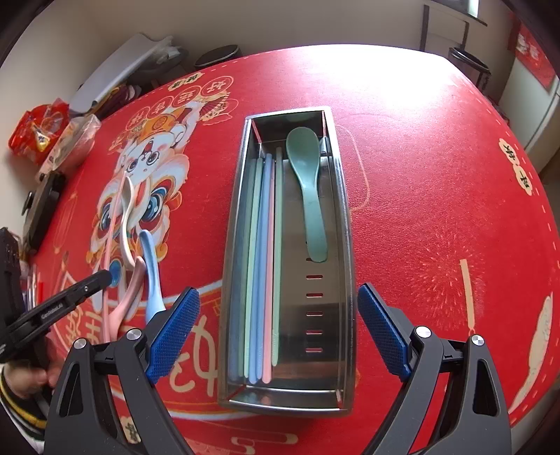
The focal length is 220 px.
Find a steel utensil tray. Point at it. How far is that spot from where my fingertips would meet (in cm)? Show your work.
Where the fingertips would meet: pixel (277, 292), depth ≈ 12.9 cm
Steel utensil tray: pixel (346, 245), depth ≈ 14.8 cm
Ahead = object depth - fingertip depth = 14.8 - 12.9 = 1.9 cm
Right of the fingertips ≈ 4.9 cm
Down from the fingertips ≈ -2.7 cm
Distance = √(ahead² + right² + down²) = √(1.9² + 4.9² + (-2.7)²) = 5.9 cm
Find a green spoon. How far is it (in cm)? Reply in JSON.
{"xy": [309, 189], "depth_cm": 19.5}
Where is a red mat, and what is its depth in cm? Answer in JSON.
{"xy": [437, 175], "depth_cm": 19.3}
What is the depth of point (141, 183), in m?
0.28
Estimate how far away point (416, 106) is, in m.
0.24
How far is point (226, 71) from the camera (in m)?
0.38
